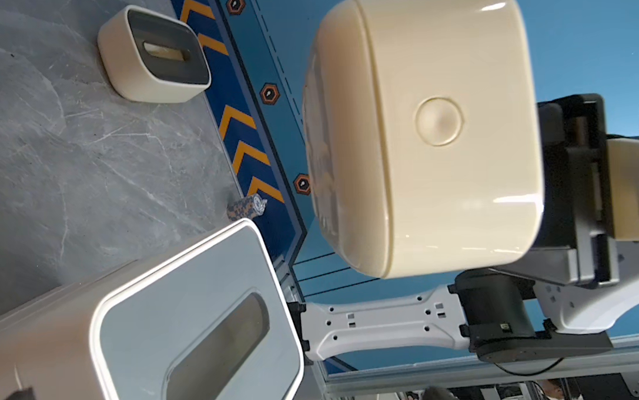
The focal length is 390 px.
Depth comparison of the spot at (481, 265) and the spot at (365, 143): the farther is the spot at (481, 265).
Depth comparison of the spot at (146, 398) and the spot at (151, 135): the farther is the spot at (151, 135).
Depth comparison of the spot at (636, 167) and the spot at (571, 339): the farther is the spot at (571, 339).
The spot at (80, 43) lies at roughly 49 cm from the camera.
A string stretched from the spot at (146, 398) to the spot at (365, 143) would measure 14 cm.
